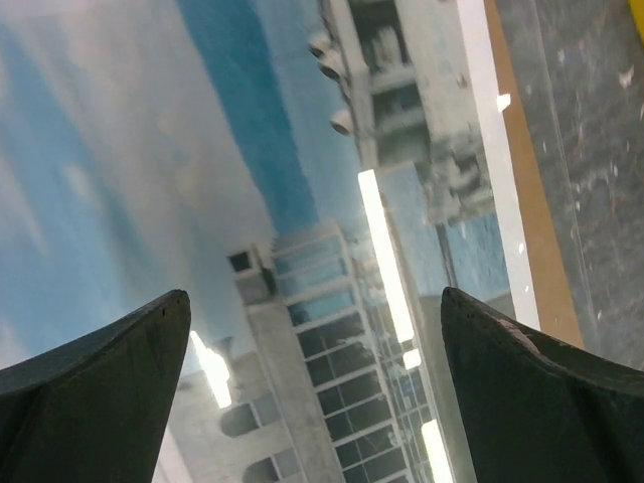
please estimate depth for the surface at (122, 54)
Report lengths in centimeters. ~17.8 centimeters
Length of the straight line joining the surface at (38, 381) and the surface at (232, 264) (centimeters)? ~13.4 centimeters
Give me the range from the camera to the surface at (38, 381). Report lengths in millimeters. ~73 millimeters
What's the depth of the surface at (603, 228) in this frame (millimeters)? ~261 millimeters
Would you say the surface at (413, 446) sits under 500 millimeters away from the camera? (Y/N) Y
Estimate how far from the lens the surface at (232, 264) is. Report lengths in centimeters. ~20.6 centimeters
